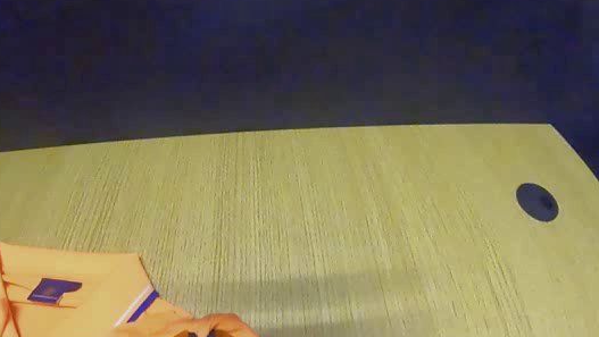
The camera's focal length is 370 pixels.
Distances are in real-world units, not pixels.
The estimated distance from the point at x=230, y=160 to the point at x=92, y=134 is 7 inches.
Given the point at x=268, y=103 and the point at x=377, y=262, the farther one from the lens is the point at x=268, y=103.
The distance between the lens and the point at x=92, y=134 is 15 inches.
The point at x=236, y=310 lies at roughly 9 inches from the camera.
